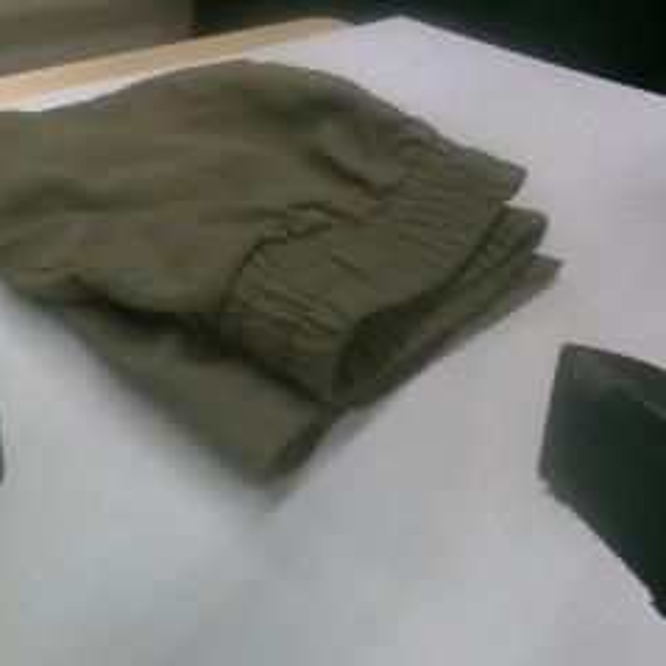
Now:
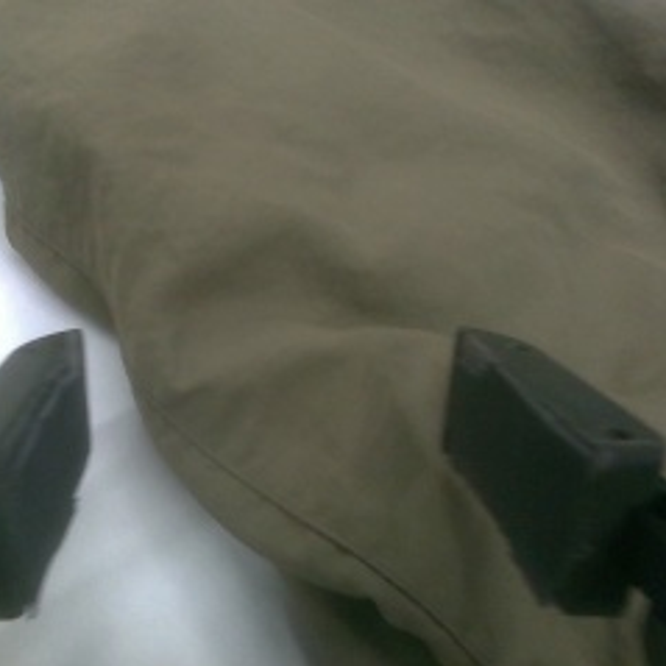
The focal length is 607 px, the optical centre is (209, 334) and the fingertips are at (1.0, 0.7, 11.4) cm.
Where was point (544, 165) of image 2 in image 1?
[220, 156]
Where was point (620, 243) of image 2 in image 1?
[266, 180]
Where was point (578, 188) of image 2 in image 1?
[241, 162]
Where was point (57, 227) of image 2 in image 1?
out of view
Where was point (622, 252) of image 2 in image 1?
[267, 183]
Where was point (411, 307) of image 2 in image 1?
[119, 207]
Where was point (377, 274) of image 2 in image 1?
[104, 195]
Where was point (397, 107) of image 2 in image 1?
[126, 143]
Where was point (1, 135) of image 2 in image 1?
out of view
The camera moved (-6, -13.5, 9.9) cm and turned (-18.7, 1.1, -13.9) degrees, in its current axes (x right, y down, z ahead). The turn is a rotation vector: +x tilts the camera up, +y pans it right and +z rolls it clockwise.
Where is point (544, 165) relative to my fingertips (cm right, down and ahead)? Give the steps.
Same point in image 1: (220, 156)
Lens distortion: small
With the camera's turn undone = (220, 156) rotated by (18.7, -1.1, 13.9) degrees = (286, -81)
Parallax in x = 286 − 544 = -258 px
Pixels from centre = 286 − 209 = 77 px
Depth = (focal length × move right − pixels from centre × move ahead) / parallax = (607 × (-6) − 77 × 9.9) / (-258) = (-3642 − 762.3) / (-258) = -4404.3 / (-258) = 17.1 cm
Right of the camera = (x − centre x) × depth / focal length = (544 − 209) × 17.1 / 607 = 9.4 cm
Down from the camera = (y − centre y) × depth / focal length = (165 − 334) × 17.1 / 607 = -4.8 cm
From the fingertips = (right, down, depth) − fingertips = (9.4, -4.8, 17.1) − (1.0, 0.7, 11.4) = (8.4, -5.5, 5.7) cm
Between the fingers? no
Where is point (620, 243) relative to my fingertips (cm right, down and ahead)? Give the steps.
Same point in image 1: (266, 180)
Lens distortion: small
With the camera's turn undone = (266, 180) rotated by (18.7, -1.1, 13.9) degrees = (329, -35)
Parallax in x = 329 − 620 = -291 px
Pixels from centre = 329 − 209 = 120 px
Depth = (focal length × move right − pixels from centre × move ahead) / parallax = (607 × (-6) − 120 × 9.9) / (-291) = (-3642 − 1188) / (-291) = -4830 / (-291) = 16.6 cm
Right of the camera = (x − centre x) × depth / focal length = (620 − 209) × 16.6 / 607 = 11.2 cm
Down from the camera = (y − centre y) × depth / focal length = (243 − 334) × 16.6 / 607 = -2.5 cm
From the fingertips = (right, down, depth) − fingertips = (11.2, -2.5, 16.6) − (1.0, 0.7, 11.4) = (10.2, -3.2, 5.2) cm
Between the fingers? no
